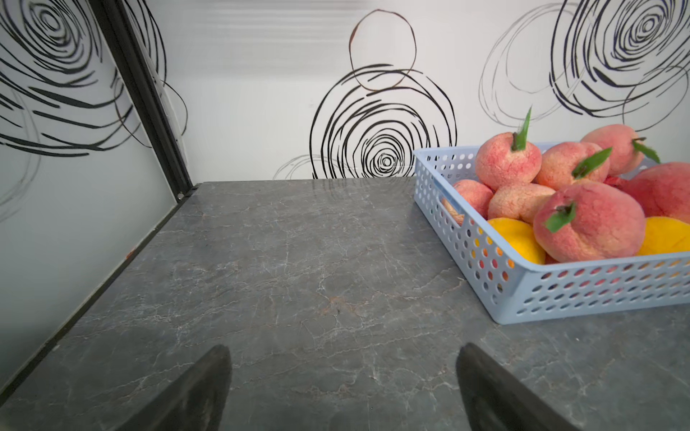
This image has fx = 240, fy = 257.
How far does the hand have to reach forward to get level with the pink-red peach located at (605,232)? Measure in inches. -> 3.9
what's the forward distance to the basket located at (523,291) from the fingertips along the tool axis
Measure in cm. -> 9.2
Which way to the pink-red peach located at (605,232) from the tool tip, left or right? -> right
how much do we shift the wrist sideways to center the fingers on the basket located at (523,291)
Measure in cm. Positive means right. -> 15.2
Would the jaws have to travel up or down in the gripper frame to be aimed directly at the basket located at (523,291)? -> down
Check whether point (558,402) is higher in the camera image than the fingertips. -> no
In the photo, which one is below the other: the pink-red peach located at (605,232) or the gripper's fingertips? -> the gripper's fingertips
